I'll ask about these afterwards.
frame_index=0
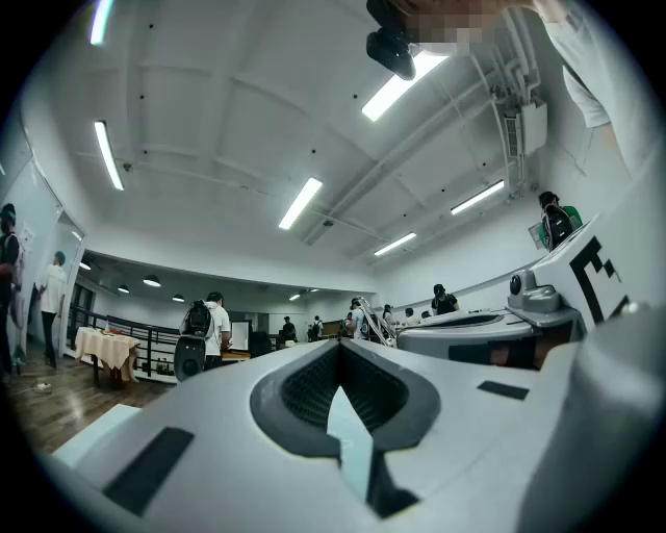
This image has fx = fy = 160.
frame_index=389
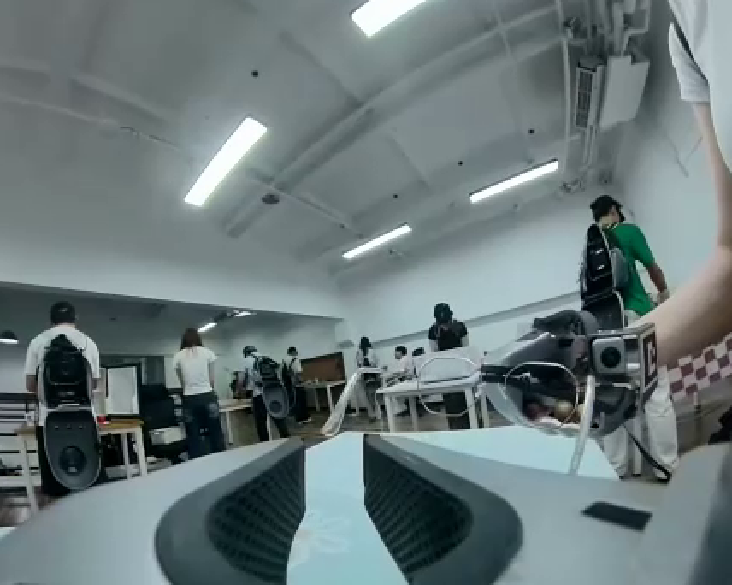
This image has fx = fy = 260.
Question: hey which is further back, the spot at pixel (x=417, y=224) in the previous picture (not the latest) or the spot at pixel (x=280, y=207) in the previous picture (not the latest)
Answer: The spot at pixel (x=417, y=224) in the previous picture (not the latest).

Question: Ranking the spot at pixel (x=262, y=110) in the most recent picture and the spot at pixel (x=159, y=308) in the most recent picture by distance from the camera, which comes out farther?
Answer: The spot at pixel (x=159, y=308) in the most recent picture.

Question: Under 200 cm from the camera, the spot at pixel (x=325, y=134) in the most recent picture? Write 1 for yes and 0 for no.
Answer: 0

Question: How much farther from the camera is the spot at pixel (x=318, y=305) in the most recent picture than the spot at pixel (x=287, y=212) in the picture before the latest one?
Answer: 260 cm.

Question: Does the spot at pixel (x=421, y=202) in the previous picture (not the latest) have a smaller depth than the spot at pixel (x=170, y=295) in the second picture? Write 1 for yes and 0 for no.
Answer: 0

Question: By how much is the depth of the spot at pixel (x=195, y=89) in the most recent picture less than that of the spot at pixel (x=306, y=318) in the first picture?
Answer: 378 cm.

